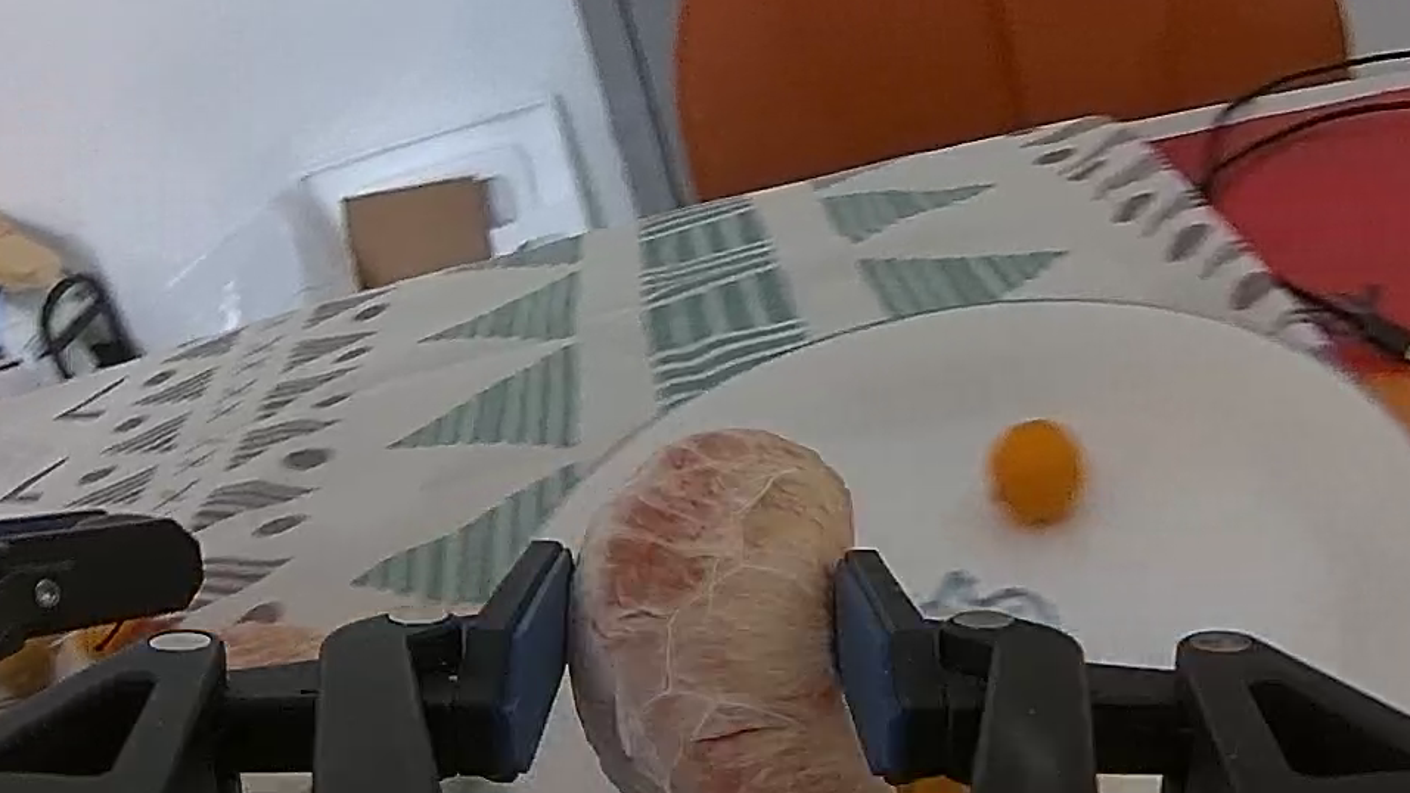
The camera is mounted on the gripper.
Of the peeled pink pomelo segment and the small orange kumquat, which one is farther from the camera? the small orange kumquat
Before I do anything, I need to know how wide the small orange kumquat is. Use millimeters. 25 millimetres
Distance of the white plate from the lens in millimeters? 224 millimetres
